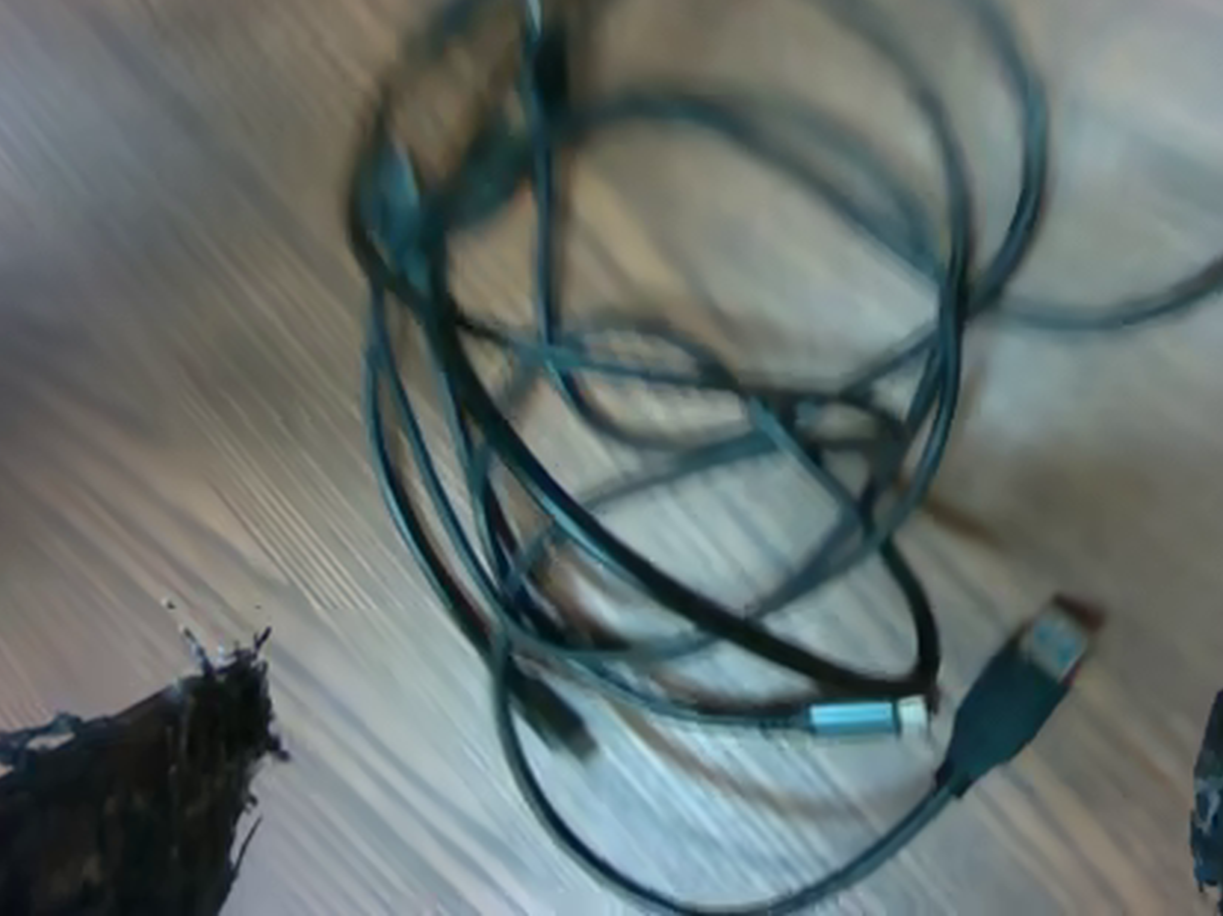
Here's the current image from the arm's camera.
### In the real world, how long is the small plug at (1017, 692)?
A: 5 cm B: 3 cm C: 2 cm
A

